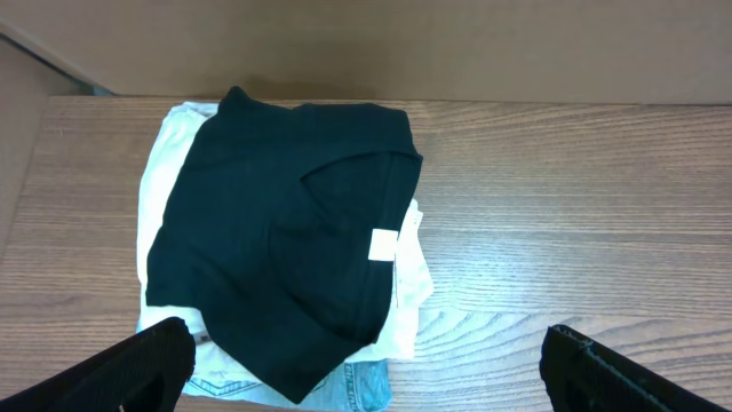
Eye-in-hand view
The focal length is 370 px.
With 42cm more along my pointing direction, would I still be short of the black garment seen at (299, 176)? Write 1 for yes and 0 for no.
0
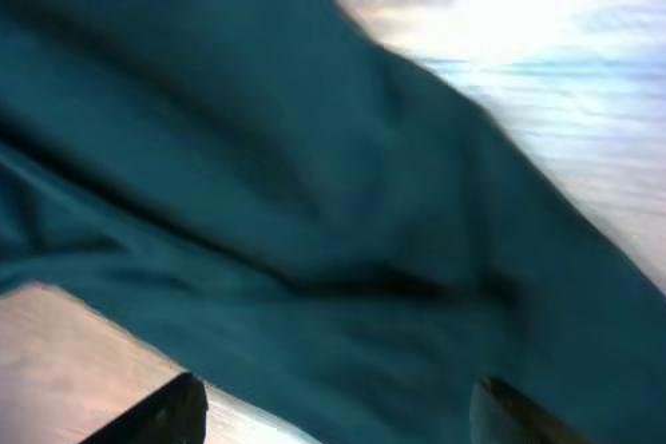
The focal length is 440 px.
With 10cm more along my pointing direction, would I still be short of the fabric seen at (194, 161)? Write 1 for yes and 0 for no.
1
